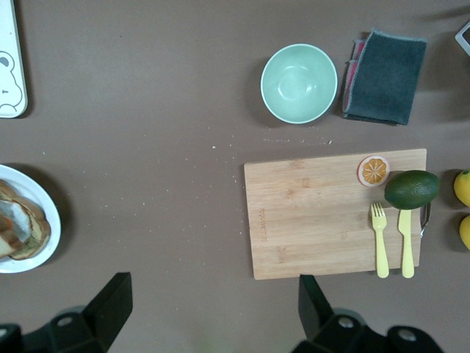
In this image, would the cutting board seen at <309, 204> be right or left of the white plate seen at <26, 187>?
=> right
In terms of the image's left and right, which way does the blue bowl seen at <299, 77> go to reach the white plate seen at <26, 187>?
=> left
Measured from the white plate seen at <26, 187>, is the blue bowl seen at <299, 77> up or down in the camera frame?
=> up
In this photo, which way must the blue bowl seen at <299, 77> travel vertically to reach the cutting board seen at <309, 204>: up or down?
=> down
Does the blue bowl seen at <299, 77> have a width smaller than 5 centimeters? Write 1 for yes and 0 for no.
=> 0
